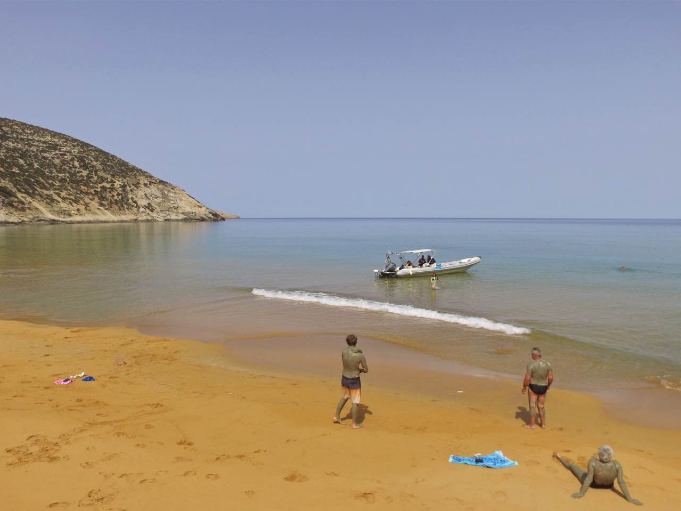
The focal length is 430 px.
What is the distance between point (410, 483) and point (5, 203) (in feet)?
315

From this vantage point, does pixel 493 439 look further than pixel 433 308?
No

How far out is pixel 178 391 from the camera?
31.5ft

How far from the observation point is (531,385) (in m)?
8.46

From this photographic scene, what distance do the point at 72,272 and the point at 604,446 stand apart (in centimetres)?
3120

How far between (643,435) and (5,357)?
1492cm

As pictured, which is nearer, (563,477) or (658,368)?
(563,477)

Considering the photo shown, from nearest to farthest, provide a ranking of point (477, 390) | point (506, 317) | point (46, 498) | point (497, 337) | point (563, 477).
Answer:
point (46, 498), point (563, 477), point (477, 390), point (497, 337), point (506, 317)

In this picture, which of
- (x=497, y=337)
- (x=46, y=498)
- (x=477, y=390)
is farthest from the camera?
(x=497, y=337)

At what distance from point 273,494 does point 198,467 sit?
4.38 ft

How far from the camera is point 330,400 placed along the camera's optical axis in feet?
31.3

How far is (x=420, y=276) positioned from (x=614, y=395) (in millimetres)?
21661

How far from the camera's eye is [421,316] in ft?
61.0

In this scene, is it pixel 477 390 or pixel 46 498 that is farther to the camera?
pixel 477 390

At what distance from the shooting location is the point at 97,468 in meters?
6.12

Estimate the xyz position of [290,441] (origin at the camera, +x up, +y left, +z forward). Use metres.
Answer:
(-3.18, 0.84, 7.39)

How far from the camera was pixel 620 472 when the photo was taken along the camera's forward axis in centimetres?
607

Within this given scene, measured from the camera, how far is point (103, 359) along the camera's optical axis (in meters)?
11.7

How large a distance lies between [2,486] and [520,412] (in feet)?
29.6

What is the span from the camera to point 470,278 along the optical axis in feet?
102

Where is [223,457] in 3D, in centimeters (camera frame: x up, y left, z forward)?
(-311, 180, 667)

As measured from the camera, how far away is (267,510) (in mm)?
5388

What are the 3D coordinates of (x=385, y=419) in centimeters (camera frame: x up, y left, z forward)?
(-326, -90, 862)
